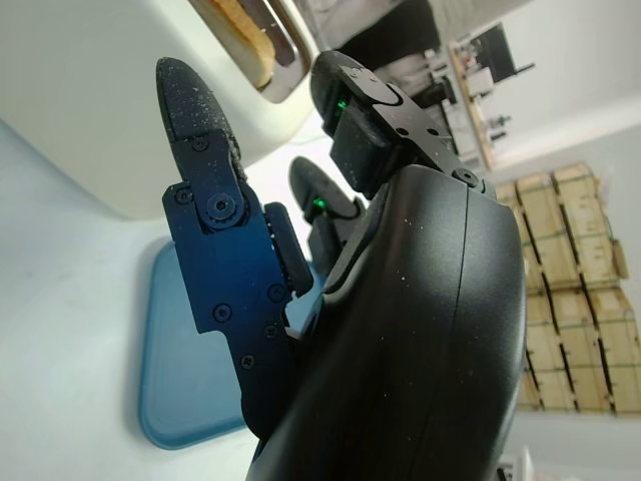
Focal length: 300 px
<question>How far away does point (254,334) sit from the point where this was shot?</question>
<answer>From the lens, point (254,334) is about 0.07 metres away.</answer>
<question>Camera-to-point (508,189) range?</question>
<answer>Point (508,189) appears at a camera distance of 2.94 metres.</answer>
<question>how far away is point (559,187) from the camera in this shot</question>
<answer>The z-distance from the camera to point (559,187) is 2.66 metres.</answer>
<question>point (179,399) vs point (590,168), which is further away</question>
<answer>Of point (179,399) and point (590,168), the one sitting further away is point (590,168).</answer>
